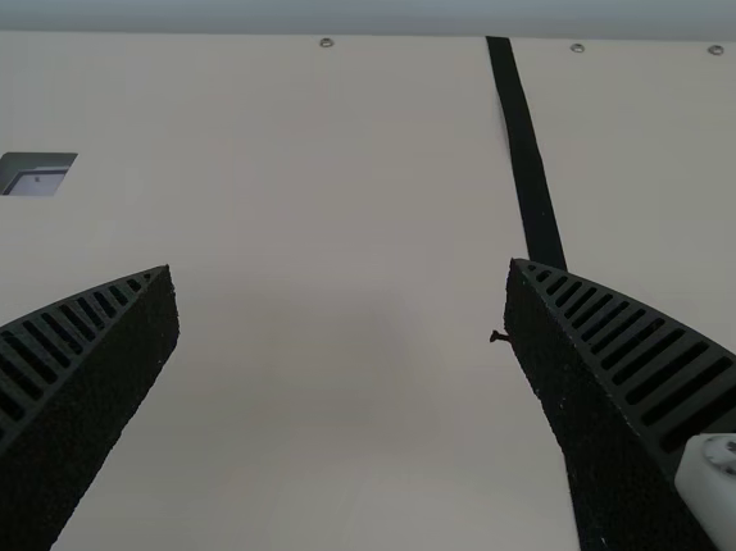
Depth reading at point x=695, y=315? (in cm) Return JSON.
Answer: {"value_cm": 31.1}
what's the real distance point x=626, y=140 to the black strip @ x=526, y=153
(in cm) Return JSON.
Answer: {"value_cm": 8.9}
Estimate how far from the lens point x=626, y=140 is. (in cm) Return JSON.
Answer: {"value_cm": 41.7}
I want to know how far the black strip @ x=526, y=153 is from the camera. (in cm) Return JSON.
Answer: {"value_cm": 40.7}
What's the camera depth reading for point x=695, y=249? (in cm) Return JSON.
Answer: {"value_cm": 34.4}
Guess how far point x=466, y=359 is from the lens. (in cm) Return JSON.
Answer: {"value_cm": 29.5}
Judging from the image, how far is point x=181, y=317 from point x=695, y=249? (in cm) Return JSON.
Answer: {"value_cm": 34.8}
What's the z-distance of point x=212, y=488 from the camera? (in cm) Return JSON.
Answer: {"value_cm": 25.3}
